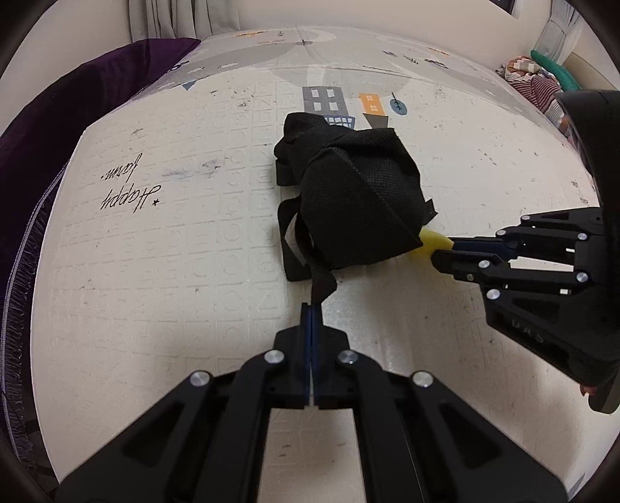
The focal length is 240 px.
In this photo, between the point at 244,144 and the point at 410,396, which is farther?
the point at 244,144

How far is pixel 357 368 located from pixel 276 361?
29mm

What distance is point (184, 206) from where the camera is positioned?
0.180 metres

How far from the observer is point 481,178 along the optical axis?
215 millimetres

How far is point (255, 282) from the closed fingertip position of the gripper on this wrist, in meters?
0.044

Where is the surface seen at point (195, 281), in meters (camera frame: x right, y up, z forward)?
(-0.081, -0.021, 0.150)

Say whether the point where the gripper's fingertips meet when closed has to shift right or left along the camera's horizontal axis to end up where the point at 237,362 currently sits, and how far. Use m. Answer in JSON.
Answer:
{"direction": "left", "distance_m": 0.044}

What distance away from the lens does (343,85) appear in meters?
0.268

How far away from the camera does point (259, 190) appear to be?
186 mm

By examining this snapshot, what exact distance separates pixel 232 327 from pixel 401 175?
13.5cm

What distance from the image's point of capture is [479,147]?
24.1 centimetres

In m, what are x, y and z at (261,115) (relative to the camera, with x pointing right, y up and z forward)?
(-0.057, 0.154, 0.235)

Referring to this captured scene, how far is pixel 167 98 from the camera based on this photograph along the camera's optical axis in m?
0.280

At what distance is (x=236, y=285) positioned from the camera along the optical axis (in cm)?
15.0

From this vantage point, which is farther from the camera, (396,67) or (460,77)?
(460,77)

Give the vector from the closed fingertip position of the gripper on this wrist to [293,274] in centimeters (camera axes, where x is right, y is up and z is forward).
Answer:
(-1.2, 2.0, 1.8)

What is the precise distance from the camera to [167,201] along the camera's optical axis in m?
0.183

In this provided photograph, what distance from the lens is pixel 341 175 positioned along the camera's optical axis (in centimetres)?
11.5

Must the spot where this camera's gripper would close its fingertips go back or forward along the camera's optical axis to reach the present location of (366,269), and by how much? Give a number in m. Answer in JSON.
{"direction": "forward", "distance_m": 0.027}

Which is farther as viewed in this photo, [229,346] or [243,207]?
[243,207]

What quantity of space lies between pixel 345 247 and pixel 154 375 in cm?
15.1

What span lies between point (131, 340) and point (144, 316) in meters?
0.022

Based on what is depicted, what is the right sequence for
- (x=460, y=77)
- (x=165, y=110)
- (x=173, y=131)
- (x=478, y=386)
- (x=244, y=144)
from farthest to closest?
1. (x=460, y=77)
2. (x=165, y=110)
3. (x=173, y=131)
4. (x=244, y=144)
5. (x=478, y=386)

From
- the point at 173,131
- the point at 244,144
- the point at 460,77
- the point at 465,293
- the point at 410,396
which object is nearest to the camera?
the point at 410,396

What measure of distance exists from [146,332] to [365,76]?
428mm

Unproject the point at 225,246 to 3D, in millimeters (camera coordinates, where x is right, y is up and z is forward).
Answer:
(-62, 3, 163)

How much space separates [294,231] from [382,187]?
5.5cm
